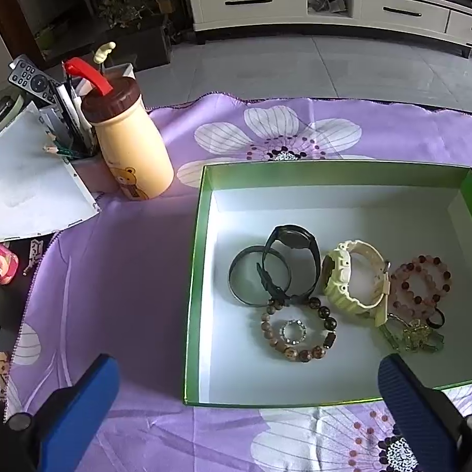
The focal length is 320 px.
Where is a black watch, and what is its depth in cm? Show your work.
Pixel: (294, 237)
Endpoints: (276, 300), (304, 229)
Size in pixels = sqrt((304 - 276)^2 + (300 - 229)^2) = 76 px
Physical size: about 6.9 cm
Depth = focal length * physical size / size in pixels = 320 * 6.9 / 76 = 29.1 cm
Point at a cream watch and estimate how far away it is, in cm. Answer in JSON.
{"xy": [338, 281], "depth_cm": 25.5}
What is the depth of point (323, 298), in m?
0.28
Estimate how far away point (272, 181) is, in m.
0.29
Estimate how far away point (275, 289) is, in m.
0.27
